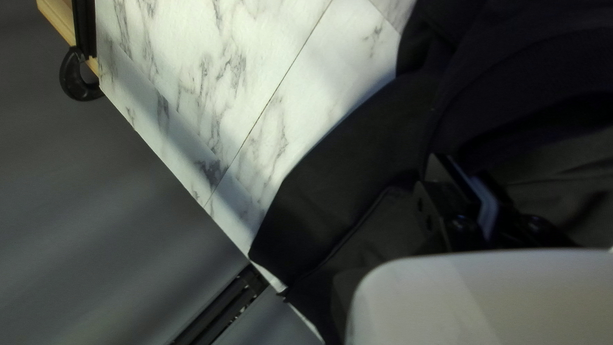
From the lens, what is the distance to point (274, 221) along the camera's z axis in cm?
46.2

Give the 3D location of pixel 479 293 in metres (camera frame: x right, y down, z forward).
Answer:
(0.035, 0.023, 0.073)

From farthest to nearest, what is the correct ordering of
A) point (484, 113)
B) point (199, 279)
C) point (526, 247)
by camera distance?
point (199, 279), point (484, 113), point (526, 247)

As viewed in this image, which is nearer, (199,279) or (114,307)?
(114,307)

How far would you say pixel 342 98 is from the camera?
0.300m

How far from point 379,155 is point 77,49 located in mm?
515

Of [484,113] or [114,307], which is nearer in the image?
[484,113]

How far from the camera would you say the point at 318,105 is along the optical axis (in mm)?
321

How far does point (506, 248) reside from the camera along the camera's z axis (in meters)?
0.111

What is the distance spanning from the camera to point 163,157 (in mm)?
592

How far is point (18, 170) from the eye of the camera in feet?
1.817

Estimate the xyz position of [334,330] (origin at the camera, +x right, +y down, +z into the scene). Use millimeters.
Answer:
(36, 205, 486)

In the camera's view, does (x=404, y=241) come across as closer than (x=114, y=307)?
Yes

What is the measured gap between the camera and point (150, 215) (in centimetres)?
59.2

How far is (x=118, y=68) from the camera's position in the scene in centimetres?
52.3

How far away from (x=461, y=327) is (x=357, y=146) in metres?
0.244

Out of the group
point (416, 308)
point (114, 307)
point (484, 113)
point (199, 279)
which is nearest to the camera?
point (416, 308)

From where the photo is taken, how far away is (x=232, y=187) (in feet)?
1.654

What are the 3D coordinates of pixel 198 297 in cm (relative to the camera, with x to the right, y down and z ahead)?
(-17.9, 18.6, 56.7)

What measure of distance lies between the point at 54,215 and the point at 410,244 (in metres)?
0.537

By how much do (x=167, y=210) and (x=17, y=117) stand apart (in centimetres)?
29.4

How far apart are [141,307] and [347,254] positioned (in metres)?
0.352
